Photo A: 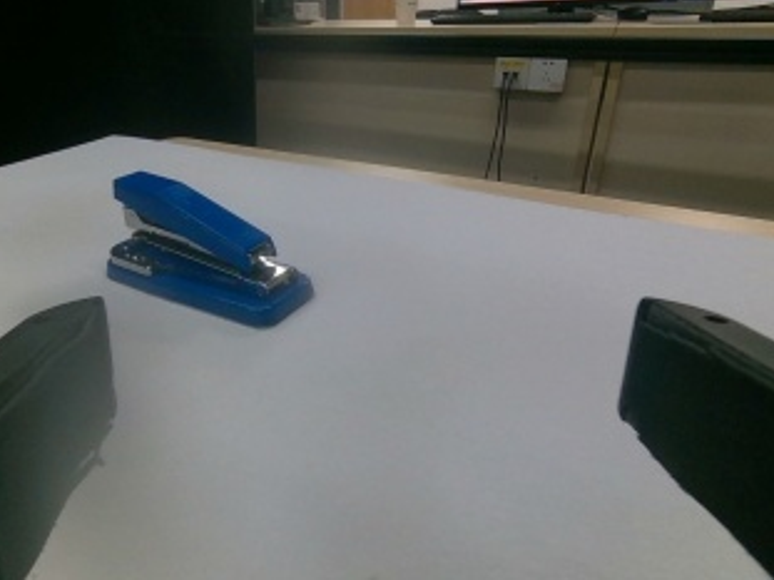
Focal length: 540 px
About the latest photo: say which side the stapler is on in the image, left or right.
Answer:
Left.
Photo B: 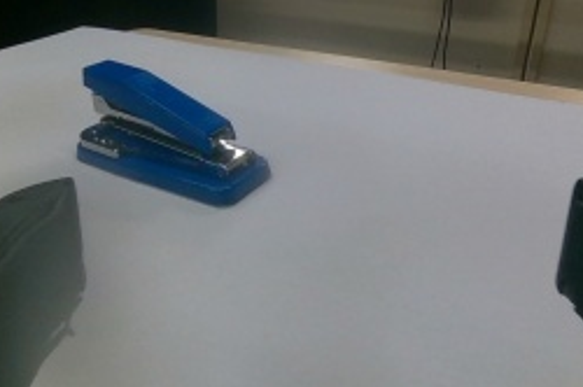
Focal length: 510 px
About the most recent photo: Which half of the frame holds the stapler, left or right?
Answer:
Left.
